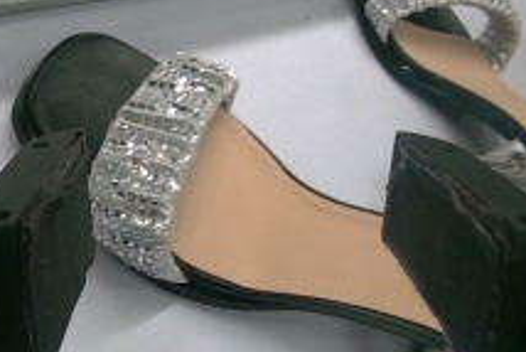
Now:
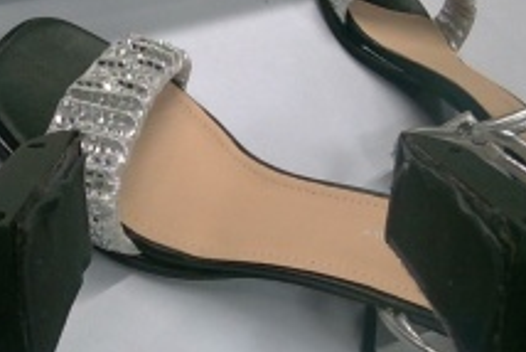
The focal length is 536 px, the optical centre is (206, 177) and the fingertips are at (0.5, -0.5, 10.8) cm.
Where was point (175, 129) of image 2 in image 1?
[223, 152]
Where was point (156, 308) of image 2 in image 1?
[201, 337]
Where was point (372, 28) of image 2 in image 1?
[414, 49]
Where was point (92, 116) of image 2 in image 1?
[145, 140]
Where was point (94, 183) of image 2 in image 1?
[148, 211]
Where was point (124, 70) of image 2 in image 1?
[175, 91]
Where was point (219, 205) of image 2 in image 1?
[271, 235]
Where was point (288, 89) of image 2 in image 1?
[331, 112]
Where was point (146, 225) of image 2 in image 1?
[195, 253]
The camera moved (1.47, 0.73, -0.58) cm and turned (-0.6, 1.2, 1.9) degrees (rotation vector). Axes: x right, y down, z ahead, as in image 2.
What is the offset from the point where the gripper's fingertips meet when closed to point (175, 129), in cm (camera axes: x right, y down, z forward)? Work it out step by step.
Same point in image 1: (223, 152)
Lens distortion: small
With the camera's turn undone = (223, 152) rotated by (0.6, -1.2, -1.9) degrees = (211, 146)
Shift in x = 211 - 175 = 36 px
Pixels from centre = 211 - 206 = 5 px
Depth = (focal length · move right - pixels from centre · move ahead) / shift = (536 · 1.47 - 5 · (-0.58)) / 36 = (787.92 - (-2.9)) / 36 = 790.82 / 36 = 22.0 cm
Right of the camera = (x - centre x) · depth / focal length = (175 - 206) · 22.0 / 536 = -1.3 cm
Down from the camera = (y - centre y) · depth / focal length = (129 - 177) · 22.0 / 536 = -2.0 cm
Offset = (right, down, depth) - fingertips = (-1.3, -2.0, 22.0) - (0.5, -0.5, 10.8) = (-1.8, -1.5, 11.2) cm
Would closing now pinch that exact spot? no
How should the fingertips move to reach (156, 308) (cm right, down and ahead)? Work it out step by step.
Same point in image 1: (201, 337)
Lens distortion: small
With the camera's turn undone = (201, 337) rotated by (0.6, -1.2, -1.9) degrees = (195, 331)
Shift in x = 195 - 156 = 39 px
Pixels from centre = 195 - 206 = -11 px
Depth = (focal length · move right - pixels from centre · move ahead) / shift = (536 · 1.47 - (-11) · (-0.58)) / 39 = (787.92 - 6.38) / 39 = 781.54 / 39 = 20.0 cm
Right of the camera = (x - centre x) · depth / focal length = (156 - 206) · 20.0 / 536 = -1.9 cm
Down from the camera = (y - centre y) · depth / focal length = (308 - 177) · 20.0 / 536 = 4.9 cm
Offset = (right, down, depth) - fingertips = (-1.9, 4.9, 20.0) - (0.5, -0.5, 10.8) = (-2.4, 5.4, 9.2) cm
Would closing now pinch that exact spot? no
